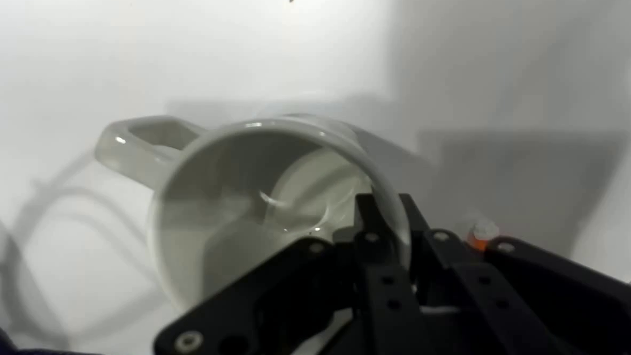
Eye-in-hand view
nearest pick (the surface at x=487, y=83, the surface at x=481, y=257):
the surface at x=481, y=257
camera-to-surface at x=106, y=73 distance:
22 centimeters
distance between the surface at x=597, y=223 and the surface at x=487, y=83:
13 centimeters
